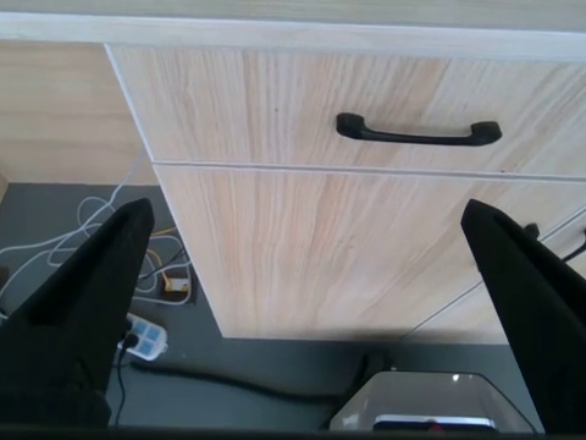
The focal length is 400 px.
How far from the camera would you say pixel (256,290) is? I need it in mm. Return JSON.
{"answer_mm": 652}
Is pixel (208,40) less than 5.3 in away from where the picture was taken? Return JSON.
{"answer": false}
